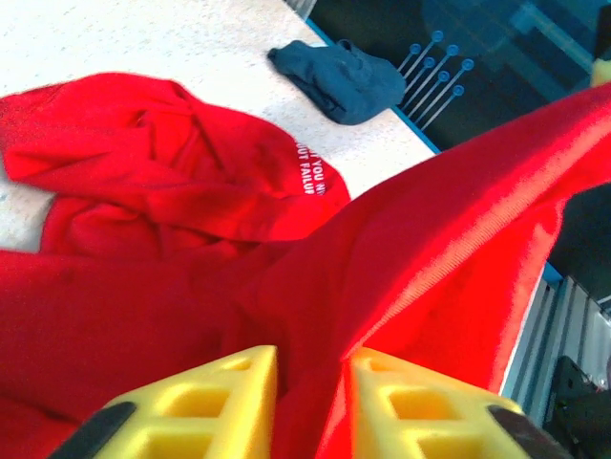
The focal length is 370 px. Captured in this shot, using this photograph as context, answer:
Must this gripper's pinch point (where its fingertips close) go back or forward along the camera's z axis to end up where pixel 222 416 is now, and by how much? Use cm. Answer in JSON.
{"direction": "back", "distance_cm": 3.2}

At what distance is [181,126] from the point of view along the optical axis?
14.86 inches

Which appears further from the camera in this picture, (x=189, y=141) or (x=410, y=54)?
(x=410, y=54)

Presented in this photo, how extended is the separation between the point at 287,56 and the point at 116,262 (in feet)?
1.411

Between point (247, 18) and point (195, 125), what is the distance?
333 millimetres

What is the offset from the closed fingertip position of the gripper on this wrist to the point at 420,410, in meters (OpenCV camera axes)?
(0.021, 0.001, -0.021)

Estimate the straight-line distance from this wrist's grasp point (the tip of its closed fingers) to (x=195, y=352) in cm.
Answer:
15.6

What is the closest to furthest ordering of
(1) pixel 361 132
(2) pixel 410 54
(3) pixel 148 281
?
1. (3) pixel 148 281
2. (1) pixel 361 132
3. (2) pixel 410 54

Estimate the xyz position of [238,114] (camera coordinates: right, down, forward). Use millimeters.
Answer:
(-75, -128, 416)

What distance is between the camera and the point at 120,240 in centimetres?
24.8

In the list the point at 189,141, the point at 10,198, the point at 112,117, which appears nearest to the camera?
the point at 10,198

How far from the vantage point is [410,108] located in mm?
707

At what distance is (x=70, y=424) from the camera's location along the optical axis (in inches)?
7.02

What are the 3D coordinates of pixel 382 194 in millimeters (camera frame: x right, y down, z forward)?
(27, -12, 132)

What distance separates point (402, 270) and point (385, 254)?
11mm

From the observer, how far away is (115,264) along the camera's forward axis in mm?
223

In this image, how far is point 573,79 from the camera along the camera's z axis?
21.43 inches

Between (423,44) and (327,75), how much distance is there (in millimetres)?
233

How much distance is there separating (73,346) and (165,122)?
242mm

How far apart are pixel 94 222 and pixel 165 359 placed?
0.346 ft

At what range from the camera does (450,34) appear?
62.3cm

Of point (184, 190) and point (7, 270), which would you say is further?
point (184, 190)

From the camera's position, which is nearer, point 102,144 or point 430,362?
point 430,362

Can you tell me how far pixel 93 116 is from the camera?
12.56 inches

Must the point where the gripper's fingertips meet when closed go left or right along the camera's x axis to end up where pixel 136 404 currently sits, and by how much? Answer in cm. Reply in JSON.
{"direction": "left", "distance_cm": 3.0}

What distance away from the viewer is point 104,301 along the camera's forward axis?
0.690ft

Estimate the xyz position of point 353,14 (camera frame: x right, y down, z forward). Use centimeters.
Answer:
(9.3, -41.3, 71.2)
